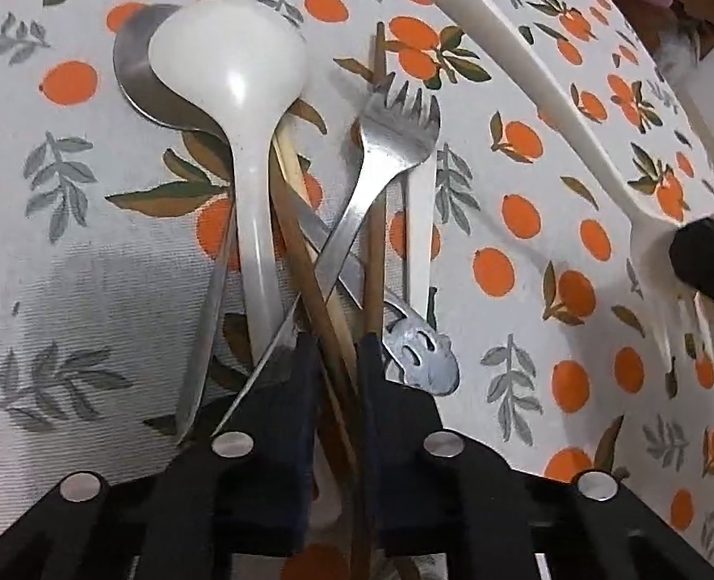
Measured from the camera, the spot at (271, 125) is 13.8cm away.
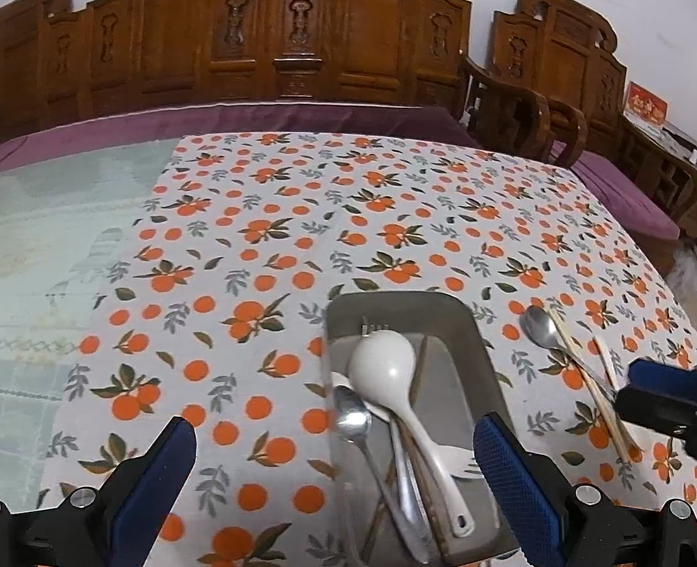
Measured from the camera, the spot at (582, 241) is 51.9cm away.
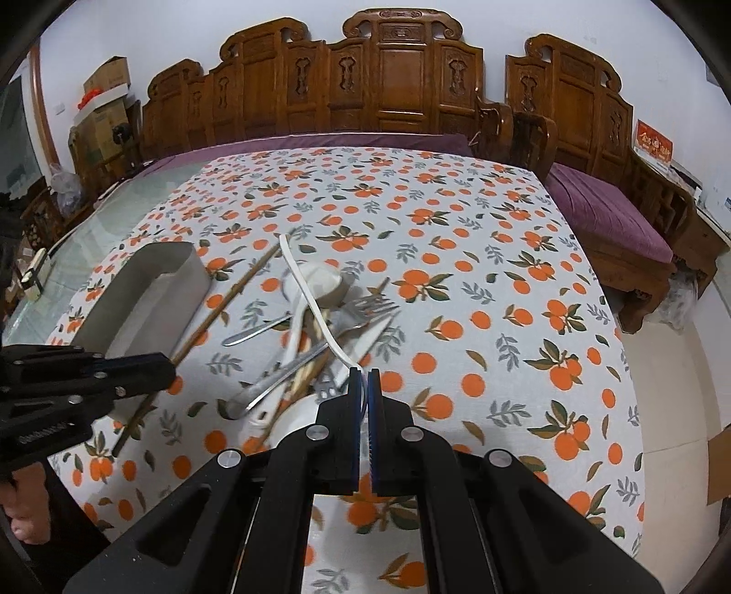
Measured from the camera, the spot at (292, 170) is 51.6cm away.
